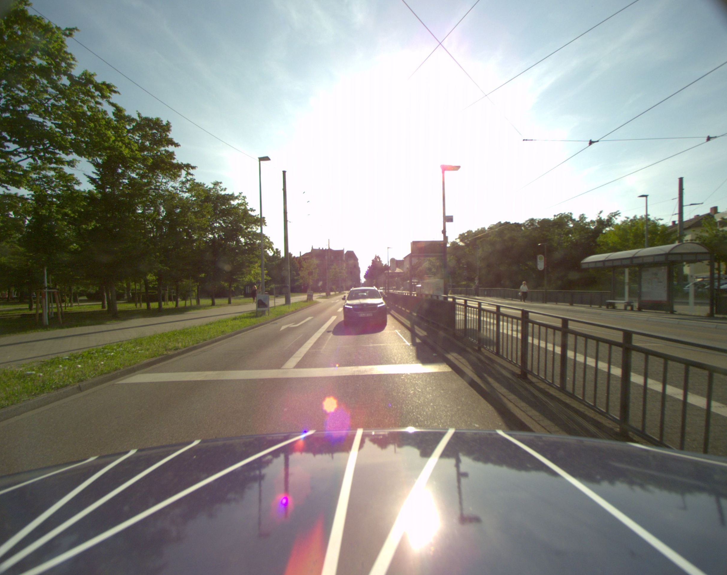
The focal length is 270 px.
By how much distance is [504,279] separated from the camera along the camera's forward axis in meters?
48.2

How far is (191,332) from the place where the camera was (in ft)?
31.5

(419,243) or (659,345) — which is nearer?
(659,345)

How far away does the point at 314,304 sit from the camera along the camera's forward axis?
25.9 metres

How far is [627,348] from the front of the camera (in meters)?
6.81

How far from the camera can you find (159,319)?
13.2 m

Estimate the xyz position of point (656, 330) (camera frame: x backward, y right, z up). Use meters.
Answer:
(-9.20, 9.82, -1.46)

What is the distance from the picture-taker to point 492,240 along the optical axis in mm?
42918

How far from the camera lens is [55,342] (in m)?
7.83

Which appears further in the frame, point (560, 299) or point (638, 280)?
point (560, 299)

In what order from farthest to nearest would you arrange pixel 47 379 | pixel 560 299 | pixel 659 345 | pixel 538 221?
pixel 538 221 → pixel 560 299 → pixel 659 345 → pixel 47 379

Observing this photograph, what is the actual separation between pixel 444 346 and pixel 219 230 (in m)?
21.4

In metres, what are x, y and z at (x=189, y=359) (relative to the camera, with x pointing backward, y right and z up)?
(-6.82, -4.46, -1.83)

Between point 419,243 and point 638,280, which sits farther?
point 638,280

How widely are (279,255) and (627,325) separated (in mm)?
77226

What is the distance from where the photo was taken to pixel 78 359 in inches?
239

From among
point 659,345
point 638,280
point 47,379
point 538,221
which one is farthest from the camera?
point 538,221

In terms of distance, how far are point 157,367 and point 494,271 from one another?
47829 mm

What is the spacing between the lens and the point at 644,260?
11.9 m

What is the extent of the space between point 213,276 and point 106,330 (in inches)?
490

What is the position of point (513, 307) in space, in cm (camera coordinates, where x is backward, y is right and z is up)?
(-1940, 1063, -142)

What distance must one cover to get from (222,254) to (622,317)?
25449 mm

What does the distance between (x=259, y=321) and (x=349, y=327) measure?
508 centimetres
